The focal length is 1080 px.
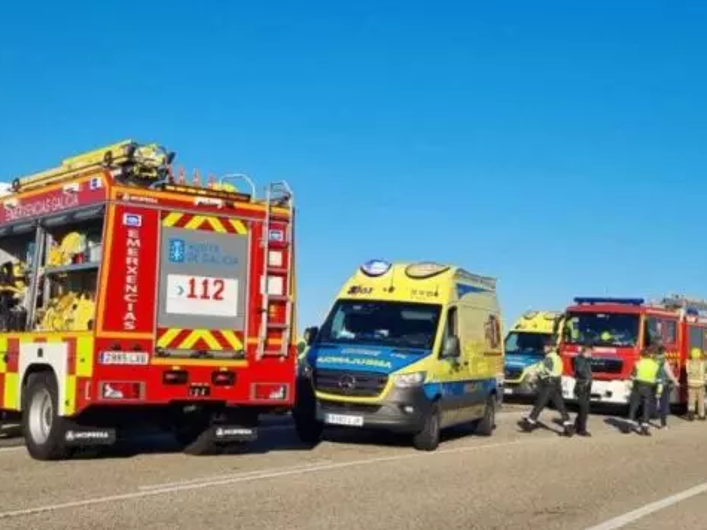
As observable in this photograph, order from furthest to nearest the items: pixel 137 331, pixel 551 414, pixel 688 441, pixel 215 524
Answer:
pixel 551 414 → pixel 688 441 → pixel 137 331 → pixel 215 524

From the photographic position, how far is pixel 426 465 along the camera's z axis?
1377 cm

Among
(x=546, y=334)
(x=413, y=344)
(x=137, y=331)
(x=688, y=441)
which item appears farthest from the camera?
(x=546, y=334)

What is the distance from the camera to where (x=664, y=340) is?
26.6m

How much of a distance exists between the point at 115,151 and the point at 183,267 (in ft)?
5.50

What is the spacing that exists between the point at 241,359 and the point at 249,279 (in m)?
1.04

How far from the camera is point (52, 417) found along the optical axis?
1295cm

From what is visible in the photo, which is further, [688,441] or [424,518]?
[688,441]

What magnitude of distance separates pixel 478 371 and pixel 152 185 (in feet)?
24.0

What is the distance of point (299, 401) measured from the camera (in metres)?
16.0

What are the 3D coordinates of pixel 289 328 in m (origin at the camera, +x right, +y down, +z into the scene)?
(-0.83, 0.83, 14.16)

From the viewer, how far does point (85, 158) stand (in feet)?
46.7

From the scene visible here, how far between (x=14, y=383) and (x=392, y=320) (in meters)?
5.79

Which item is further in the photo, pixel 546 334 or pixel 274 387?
pixel 546 334

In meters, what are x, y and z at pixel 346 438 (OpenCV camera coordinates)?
(-0.12, 2.83, 17.47)

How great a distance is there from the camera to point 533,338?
30.4 metres

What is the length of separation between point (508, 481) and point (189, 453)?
167 inches

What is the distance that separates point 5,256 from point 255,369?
13.3 feet

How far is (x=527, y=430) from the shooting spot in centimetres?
2021

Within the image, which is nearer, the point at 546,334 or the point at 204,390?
the point at 204,390

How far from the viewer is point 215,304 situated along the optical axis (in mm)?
13611

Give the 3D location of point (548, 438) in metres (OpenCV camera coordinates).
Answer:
(3.43, 3.05, 18.73)

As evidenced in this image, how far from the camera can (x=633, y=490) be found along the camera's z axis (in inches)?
478
